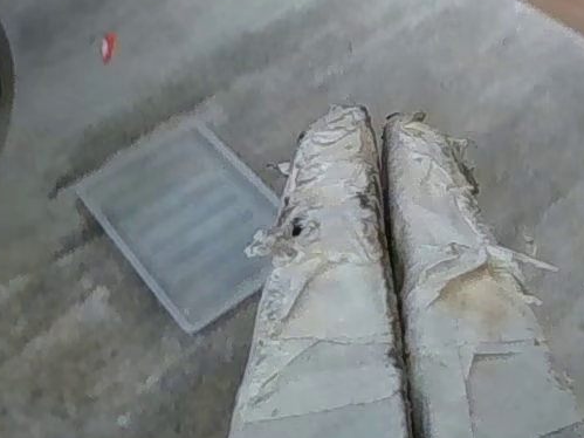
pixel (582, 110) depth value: 96.8 cm.
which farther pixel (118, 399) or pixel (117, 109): Pixel (117, 109).
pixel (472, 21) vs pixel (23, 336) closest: Pixel (23, 336).
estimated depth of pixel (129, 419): 76.5 cm.
